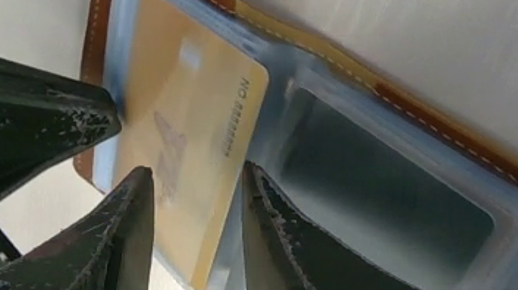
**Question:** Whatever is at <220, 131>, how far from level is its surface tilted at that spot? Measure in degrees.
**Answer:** 1

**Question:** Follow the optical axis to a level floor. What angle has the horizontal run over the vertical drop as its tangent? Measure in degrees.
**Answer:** 44

